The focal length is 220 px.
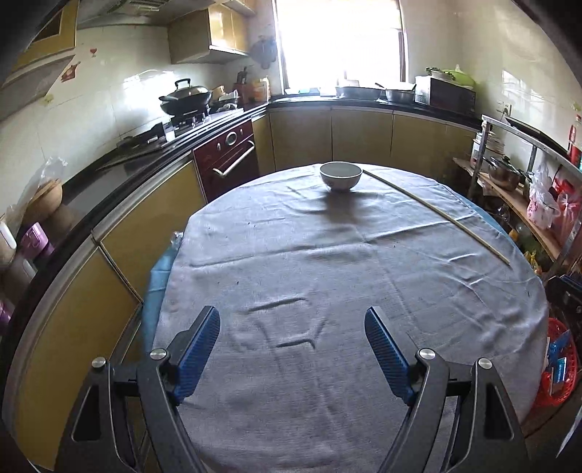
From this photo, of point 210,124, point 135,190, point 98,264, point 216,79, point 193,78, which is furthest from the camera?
point 216,79

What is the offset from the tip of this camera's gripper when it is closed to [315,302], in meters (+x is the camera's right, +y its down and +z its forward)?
(0.038, 0.044, 0.200)

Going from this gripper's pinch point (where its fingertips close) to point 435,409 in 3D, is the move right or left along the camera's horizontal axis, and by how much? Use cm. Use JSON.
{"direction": "right", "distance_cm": 4.5}

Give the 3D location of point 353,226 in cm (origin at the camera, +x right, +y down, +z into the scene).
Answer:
(13.4, -5.0, 46.0)

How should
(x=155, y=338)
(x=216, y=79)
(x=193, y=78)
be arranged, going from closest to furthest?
(x=155, y=338) → (x=193, y=78) → (x=216, y=79)

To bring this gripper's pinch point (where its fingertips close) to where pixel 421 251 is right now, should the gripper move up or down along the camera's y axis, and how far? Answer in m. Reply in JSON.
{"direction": "up", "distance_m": 0.031}

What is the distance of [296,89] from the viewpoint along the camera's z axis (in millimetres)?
1674

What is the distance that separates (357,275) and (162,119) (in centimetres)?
142.6

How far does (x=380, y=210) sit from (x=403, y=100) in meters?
1.534

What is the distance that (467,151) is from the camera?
114.9cm

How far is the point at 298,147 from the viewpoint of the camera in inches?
58.20

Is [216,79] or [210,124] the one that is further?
[216,79]

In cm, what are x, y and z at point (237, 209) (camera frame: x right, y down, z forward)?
(-13.6, -10.4, 55.4)

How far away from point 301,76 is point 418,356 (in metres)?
2.264

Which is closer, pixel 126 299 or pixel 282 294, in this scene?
pixel 282 294

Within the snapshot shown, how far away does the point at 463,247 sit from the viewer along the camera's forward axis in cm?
38.0

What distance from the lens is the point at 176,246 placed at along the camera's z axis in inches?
17.93

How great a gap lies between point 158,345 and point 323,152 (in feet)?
4.995

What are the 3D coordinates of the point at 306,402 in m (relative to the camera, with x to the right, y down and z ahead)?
(0.019, 0.182, 0.220)

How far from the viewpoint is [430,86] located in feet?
3.505

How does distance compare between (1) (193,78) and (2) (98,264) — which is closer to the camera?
(2) (98,264)

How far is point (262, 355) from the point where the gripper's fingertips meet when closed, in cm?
18.1

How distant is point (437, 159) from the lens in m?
1.279

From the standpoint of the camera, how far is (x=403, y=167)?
4.576 ft

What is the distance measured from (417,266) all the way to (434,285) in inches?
1.96

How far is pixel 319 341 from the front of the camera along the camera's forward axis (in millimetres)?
282

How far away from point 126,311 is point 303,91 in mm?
2105
